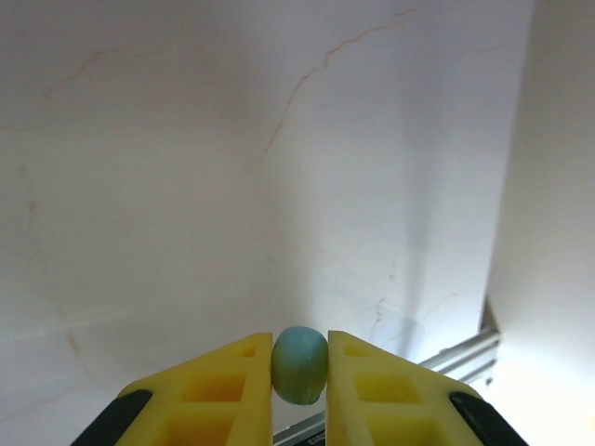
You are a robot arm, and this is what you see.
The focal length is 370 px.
depth difference (the metal rail located at (465, 358) farther than the point at (248, 106)) - 22.8 cm
point-to-point distance the pale blue earbud located at (299, 364)–the point at (555, 66) - 49.6 cm
distance the bench located at (167, 167) to the metal rail located at (465, 358) - 42.1 cm
depth to the bench located at (167, 167) - 19.9 cm
the pale blue earbud located at (299, 364) distance from viewpoint - 8.1 cm
